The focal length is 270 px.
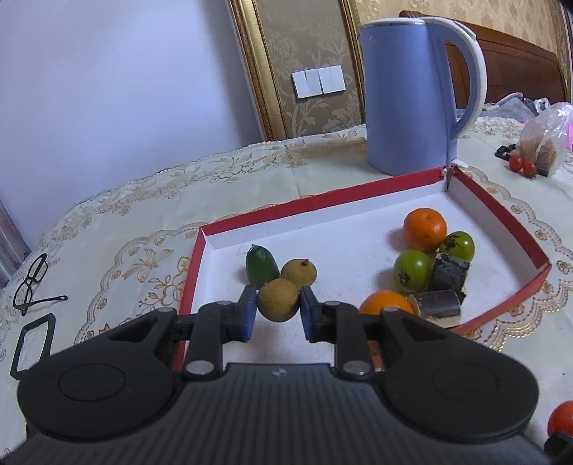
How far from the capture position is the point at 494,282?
17.7 cm

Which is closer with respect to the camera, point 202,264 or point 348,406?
point 348,406

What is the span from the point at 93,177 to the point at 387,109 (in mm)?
990

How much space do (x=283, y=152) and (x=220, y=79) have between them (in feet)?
1.53

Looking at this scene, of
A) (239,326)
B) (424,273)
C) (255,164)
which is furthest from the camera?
(255,164)

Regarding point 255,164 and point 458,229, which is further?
point 255,164

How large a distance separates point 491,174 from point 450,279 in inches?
10.83

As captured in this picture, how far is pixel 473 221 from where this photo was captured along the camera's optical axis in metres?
0.24

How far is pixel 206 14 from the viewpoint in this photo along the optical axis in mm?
645

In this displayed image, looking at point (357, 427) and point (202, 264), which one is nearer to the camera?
point (357, 427)

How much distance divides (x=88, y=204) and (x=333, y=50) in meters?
0.89

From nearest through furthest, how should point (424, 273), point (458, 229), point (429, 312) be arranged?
point (429, 312)
point (424, 273)
point (458, 229)

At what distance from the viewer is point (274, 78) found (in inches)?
29.02

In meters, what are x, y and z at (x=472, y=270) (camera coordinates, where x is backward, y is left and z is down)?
(-0.194, -0.177, 0.041)

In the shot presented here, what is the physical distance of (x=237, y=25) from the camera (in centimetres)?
61.9

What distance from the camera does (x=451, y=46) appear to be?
72.0 centimetres

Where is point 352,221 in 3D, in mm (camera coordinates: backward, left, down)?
(-291, -83, -6)

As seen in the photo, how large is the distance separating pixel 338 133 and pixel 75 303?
1.943ft

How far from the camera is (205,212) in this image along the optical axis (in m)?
0.40

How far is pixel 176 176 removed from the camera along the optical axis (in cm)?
57.5

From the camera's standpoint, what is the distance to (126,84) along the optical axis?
70.4 cm

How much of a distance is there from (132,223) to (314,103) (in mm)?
663

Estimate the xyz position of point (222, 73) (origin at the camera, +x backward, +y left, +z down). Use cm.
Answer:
(-77.1, 18.4, -50.7)
